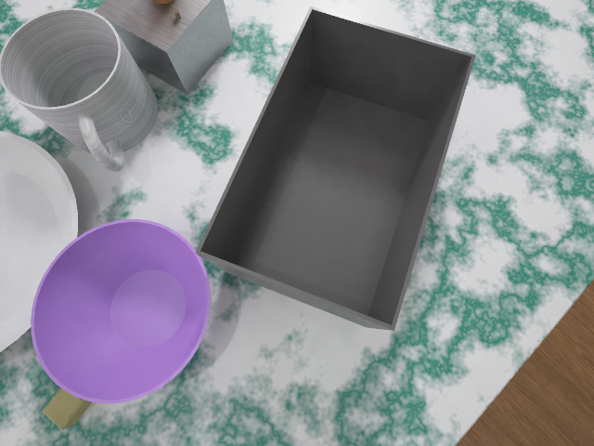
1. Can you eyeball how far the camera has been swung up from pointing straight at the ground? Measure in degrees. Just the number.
16
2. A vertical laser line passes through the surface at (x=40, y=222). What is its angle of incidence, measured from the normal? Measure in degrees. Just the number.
0
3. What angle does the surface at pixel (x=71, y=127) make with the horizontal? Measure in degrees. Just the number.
89
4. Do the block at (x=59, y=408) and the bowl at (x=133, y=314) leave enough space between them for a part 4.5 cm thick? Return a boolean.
False
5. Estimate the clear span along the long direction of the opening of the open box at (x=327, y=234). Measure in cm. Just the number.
19.1
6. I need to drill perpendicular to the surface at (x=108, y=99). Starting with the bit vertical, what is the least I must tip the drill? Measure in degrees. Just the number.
90
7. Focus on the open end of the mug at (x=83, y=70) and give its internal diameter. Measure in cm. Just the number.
8.6
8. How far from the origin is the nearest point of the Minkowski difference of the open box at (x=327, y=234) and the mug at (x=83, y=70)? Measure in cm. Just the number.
10.3
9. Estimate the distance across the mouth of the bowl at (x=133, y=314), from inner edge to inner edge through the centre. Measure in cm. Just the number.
11.5
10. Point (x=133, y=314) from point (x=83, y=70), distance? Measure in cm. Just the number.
22.9
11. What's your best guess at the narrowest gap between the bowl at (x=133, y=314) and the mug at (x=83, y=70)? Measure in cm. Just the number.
4.7
